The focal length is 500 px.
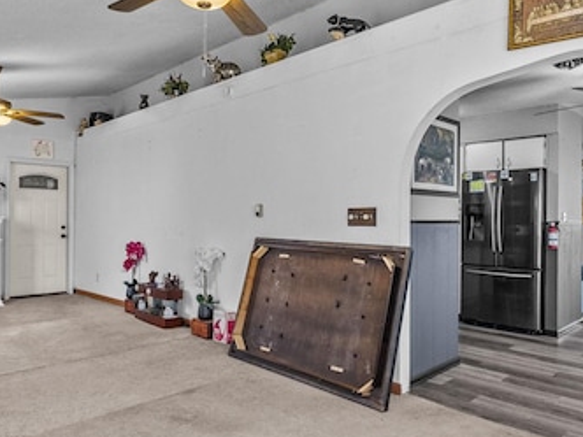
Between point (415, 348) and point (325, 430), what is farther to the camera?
point (415, 348)

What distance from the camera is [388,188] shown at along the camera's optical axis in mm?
3760

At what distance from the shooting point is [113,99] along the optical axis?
8549 millimetres

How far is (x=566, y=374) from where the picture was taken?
13.3ft

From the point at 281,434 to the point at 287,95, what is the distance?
2.95 metres

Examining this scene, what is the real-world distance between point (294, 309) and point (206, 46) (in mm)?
3421

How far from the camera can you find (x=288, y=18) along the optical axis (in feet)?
17.3

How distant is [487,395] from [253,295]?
2.20m

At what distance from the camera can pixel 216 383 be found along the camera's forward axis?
3919 millimetres

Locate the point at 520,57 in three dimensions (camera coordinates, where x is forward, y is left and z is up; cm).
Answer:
(299, -143, 100)

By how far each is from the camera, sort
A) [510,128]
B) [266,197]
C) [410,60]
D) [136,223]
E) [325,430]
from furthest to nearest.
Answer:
1. [136,223]
2. [510,128]
3. [266,197]
4. [410,60]
5. [325,430]

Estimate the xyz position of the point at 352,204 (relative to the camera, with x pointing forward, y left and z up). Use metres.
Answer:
(4.04, -0.51, 0.11)

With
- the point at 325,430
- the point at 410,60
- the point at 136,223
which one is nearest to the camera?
the point at 325,430

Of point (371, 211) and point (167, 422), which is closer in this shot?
point (167, 422)

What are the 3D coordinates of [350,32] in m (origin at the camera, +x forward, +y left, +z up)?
(4.17, -0.51, 1.56)

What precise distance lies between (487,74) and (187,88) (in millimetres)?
4094

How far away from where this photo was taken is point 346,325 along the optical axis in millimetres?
3769

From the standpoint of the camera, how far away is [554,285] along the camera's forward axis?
17.4ft

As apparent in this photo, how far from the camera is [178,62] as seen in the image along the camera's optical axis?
6716 mm

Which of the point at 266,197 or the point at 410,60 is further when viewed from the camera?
the point at 266,197

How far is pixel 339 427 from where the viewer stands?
3.06m

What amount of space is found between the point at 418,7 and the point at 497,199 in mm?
2714

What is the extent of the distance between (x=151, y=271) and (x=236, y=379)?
3.03 metres
